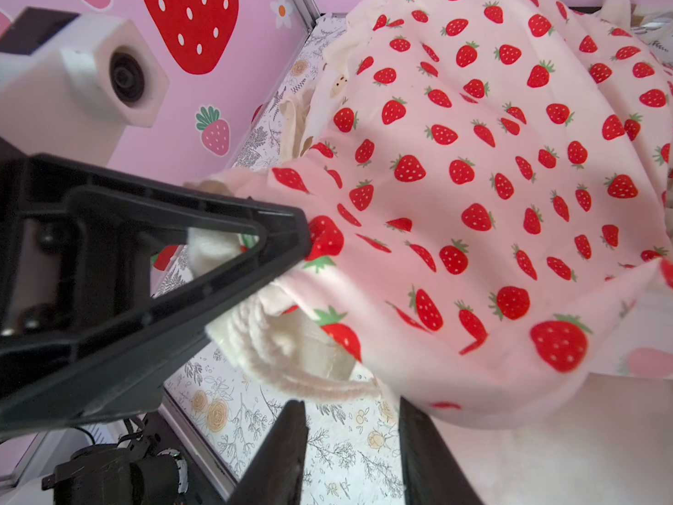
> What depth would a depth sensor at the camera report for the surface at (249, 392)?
About 0.435 m.
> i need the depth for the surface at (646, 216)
Somewhere near 0.221 m.
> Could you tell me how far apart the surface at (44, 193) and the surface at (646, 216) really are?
Roughly 0.346 m in a straight line.
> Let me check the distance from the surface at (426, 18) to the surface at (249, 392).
Around 0.454 m, point to point.
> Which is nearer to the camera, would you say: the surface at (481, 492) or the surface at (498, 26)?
It's the surface at (481, 492).
